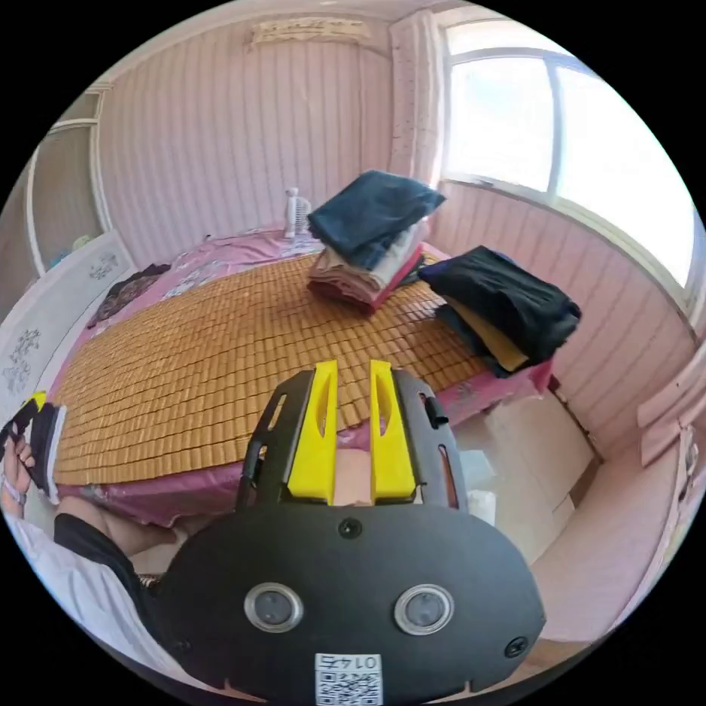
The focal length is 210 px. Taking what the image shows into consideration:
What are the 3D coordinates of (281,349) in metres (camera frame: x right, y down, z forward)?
(-0.143, -0.008, 0.407)

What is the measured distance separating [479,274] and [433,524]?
0.430 meters

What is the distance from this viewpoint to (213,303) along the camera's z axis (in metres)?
0.575

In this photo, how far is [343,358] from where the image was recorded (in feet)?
1.264

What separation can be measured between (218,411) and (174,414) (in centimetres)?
10.3

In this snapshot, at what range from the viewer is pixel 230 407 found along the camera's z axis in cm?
31.1

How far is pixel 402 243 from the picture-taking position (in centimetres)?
40.8

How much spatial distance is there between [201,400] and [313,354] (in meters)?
0.230

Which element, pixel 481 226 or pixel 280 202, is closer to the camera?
pixel 481 226

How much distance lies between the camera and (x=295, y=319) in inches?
18.89

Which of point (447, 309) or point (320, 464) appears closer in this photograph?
point (320, 464)

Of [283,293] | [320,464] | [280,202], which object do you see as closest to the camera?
[320,464]

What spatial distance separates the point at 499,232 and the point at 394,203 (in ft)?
3.179

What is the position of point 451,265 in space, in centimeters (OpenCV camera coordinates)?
(20.9, -18.8, 40.2)

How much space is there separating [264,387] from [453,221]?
5.114 feet

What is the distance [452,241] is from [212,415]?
162.5 centimetres

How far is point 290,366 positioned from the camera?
1.230 ft

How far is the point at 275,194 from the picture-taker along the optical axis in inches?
50.91

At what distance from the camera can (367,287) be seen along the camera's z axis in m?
0.417

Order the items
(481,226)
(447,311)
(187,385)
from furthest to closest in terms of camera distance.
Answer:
(481,226), (447,311), (187,385)

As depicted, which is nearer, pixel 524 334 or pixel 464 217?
pixel 524 334

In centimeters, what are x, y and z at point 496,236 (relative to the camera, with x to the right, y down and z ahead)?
(80.8, -66.5, 93.2)

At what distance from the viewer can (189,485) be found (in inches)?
9.19
